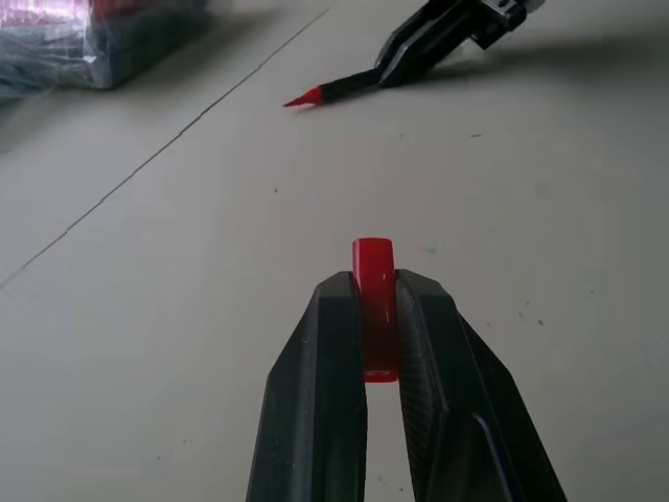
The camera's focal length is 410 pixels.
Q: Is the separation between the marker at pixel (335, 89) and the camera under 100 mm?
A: no
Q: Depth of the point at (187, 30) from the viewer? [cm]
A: 39.7
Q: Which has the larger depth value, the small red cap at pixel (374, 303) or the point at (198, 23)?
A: point at (198, 23)
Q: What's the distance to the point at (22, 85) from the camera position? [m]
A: 0.340
